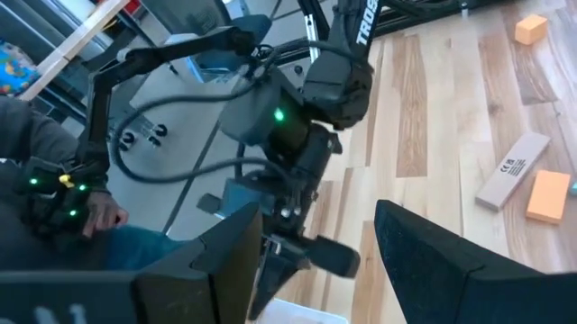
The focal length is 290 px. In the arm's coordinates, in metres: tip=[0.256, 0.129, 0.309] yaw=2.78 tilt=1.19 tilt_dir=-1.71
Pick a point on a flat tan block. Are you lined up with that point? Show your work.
Flat tan block: at (512, 169)
Spot straight below the gripper: below the image
Gap right in the image ~ 0.157 m
Gap up in the image ~ 0.194 m
Image right, in the arm's axes = (cos(yaw), sin(yaw)) = (cos(2.78), sin(2.78)) = (-0.935, 0.354)
Image up, in the arm's axes = (-sin(yaw), cos(yaw)) = (-0.354, -0.935)
Move = gap right * image right + gap up * image up = 0.157 * (-0.935, 0.354) + 0.194 * (-0.354, -0.935) = (-0.215, -0.126) m
Goal = tip + move = (0.256, 0.129) + (-0.215, -0.126) = (0.041, 0.003) m
Length of the move = sqrt((-0.215)**2 + (-0.126)**2) = 0.249 m
Lined up (within 0.02 m)? 0.249 >= 0.02, so no
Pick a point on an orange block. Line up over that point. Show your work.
Orange block: at (547, 195)
Spot straight below the gripper: below the image
Gap right in the image ~ 0.171 m
Gap up in the image ~ 0.148 m
Image right, in the arm's axes = (cos(yaw), sin(yaw)) = (cos(2.78), sin(2.78)) = (-0.935, 0.354)
Image up, in the arm's axes = (-sin(yaw), cos(yaw)) = (-0.354, -0.935)
Move = gap right * image right + gap up * image up = 0.171 * (-0.935, 0.354) + 0.148 * (-0.354, -0.935) = (-0.212, -0.078) m
Goal = tip + move = (0.256, 0.129) + (-0.212, -0.078) = (0.044, 0.051) m
Length of the move = sqrt((-0.212)**2 + (-0.078)**2) = 0.226 m
Lined up to begin with (within 0.02 m)? 0.226 >= 0.02, so no
